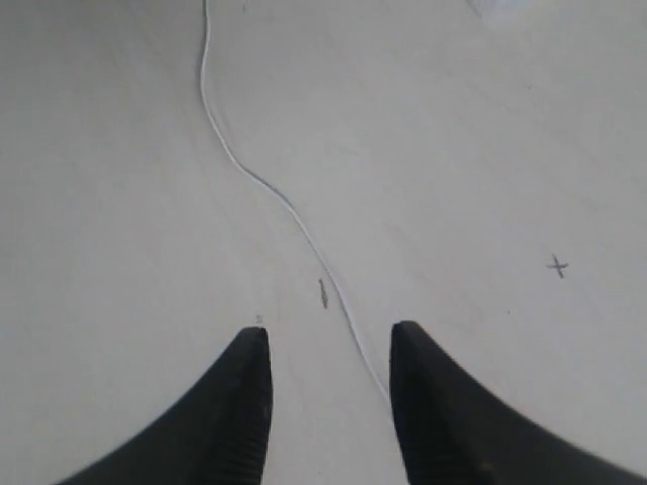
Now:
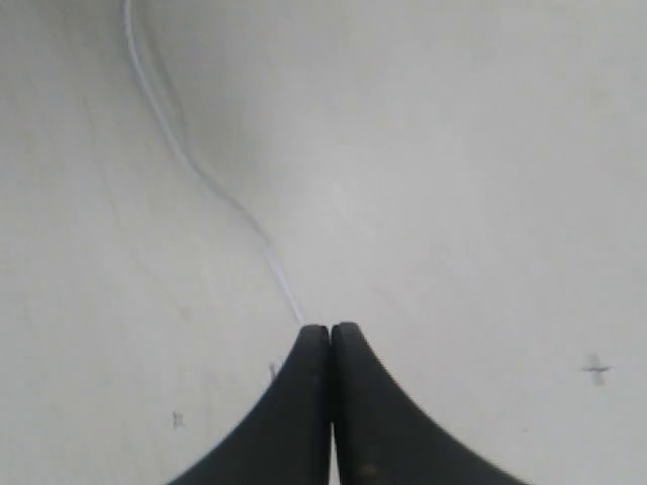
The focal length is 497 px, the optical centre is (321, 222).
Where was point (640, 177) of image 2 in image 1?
[579, 134]
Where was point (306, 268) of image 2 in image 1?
[342, 220]
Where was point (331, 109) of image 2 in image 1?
[350, 112]
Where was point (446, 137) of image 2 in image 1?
[432, 122]
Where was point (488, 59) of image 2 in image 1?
[458, 65]
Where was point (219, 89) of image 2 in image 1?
[275, 107]
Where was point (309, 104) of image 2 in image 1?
[336, 110]
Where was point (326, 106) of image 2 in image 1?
[347, 110]
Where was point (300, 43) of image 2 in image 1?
[327, 71]
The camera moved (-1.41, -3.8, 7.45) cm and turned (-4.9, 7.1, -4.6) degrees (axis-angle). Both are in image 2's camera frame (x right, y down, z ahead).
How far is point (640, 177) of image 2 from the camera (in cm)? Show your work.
Match in image 1: (579, 134)
Lens distortion: small
Without the rotation = (579, 134) rotated by (4.9, -7.1, 4.6) degrees = (516, 113)
Parallax in x = 516 − 640 = -124 px
Pixels from centre = 516 − 321 = 195 px
Depth = (focal length × move right − pixels from centre × move ahead) ÷ parallax = (497 × (-1.41) − 195 × 7.45) ÷ (-124) = (-700.77 − 1452.75) ÷ (-124) = -2153.52 ÷ (-124) = 17.4 cm
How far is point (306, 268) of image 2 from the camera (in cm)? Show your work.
Match in image 1: (342, 220)
Lens distortion: small
Without the rotation = (342, 220) rotated by (4.9, -7.1, 4.6) degrees = (282, 177)
Parallax in y = 177 − 268 = -91 px
Pixels from centre = 177 − 222 = -45 px
Depth = (focal length × move down − pixels from centre × move ahead) ÷ parallax = (497 × (-3.8) − (-45) × 7.45) ÷ (-91) = (-1888.6 − (-335.25)) ÷ (-91) = -1553.35 ÷ (-91) = 17.1 cm
